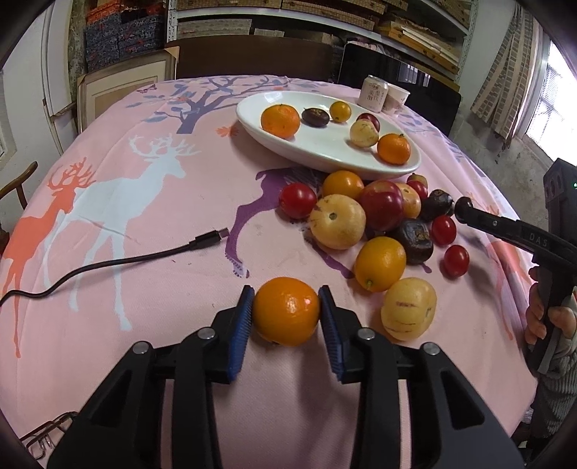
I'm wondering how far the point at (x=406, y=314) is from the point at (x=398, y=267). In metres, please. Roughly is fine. 0.04 m or so.
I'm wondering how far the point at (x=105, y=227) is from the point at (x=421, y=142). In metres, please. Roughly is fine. 0.54 m or so.
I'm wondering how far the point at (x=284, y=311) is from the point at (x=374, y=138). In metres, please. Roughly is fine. 0.25 m or so.
